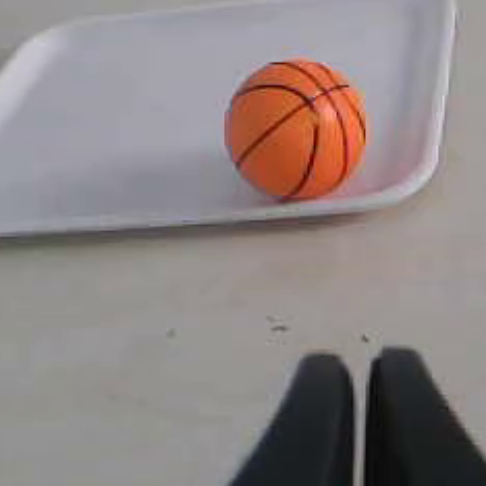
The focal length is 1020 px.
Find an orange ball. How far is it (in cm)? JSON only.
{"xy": [295, 129], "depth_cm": 41.3}
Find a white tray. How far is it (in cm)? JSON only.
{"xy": [96, 111], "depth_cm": 54.9}
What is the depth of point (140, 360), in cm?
39.0
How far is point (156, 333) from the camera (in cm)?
40.1
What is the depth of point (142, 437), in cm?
35.9
